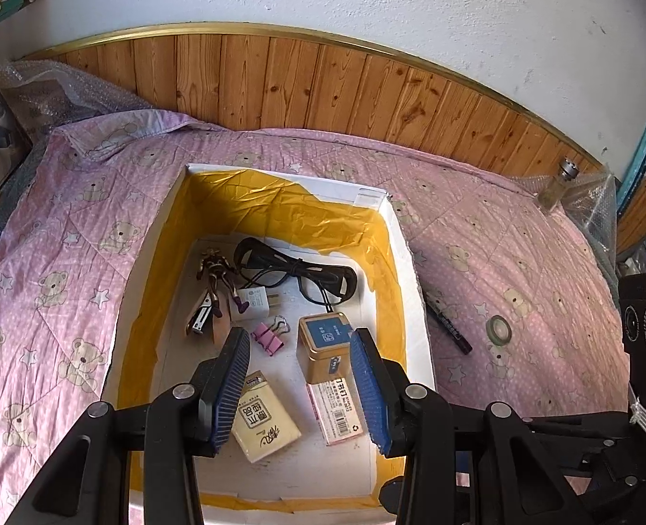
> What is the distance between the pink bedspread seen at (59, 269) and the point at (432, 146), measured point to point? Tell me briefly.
Approximately 30.2 inches.
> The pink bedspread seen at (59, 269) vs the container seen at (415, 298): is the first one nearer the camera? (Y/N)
N
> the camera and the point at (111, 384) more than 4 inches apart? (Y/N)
Y
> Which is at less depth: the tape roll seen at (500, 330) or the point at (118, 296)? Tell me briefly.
The point at (118, 296) is closest.
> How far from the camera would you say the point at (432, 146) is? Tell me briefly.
That's 24.9 inches.
